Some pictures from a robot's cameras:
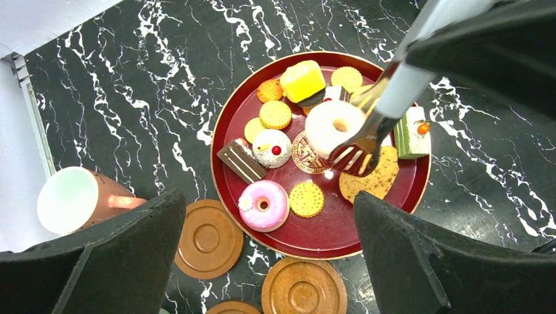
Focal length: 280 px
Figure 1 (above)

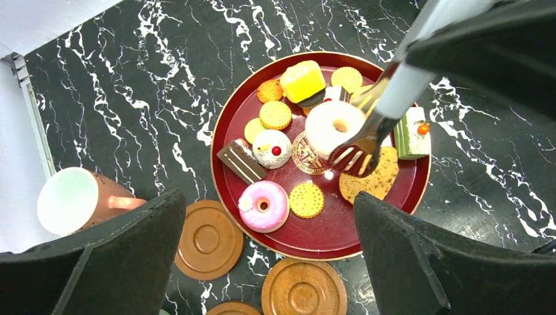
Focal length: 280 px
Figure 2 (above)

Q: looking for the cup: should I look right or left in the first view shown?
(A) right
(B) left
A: B
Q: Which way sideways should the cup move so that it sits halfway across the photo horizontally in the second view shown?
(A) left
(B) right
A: B
